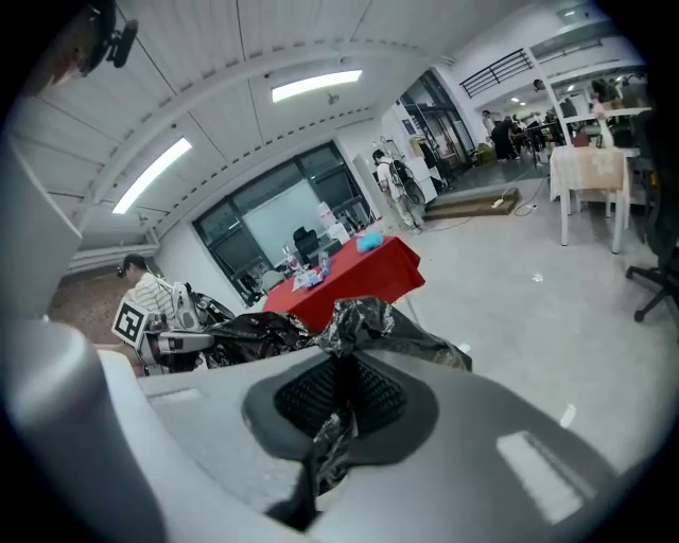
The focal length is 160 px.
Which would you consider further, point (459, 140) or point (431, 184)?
point (459, 140)

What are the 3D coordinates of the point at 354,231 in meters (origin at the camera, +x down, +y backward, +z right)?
(-0.824, -3.591, 0.273)

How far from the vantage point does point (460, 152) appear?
13.271 feet

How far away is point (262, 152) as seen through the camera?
2487 mm

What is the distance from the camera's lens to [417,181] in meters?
2.389

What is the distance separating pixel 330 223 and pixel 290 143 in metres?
1.811

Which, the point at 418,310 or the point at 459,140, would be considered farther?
the point at 459,140

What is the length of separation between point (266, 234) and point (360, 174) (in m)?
2.371

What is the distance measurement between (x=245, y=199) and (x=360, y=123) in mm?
3093

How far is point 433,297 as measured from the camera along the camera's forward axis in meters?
1.322

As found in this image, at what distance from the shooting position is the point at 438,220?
278.5cm

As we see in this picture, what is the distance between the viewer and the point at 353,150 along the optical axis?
10.010 feet

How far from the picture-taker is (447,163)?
3.712 meters

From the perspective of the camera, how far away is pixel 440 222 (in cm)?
265.5

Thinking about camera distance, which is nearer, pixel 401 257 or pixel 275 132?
pixel 401 257

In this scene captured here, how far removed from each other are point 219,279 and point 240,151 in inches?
95.60

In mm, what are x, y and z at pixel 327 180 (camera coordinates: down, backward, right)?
(-1963, -3350, -350)
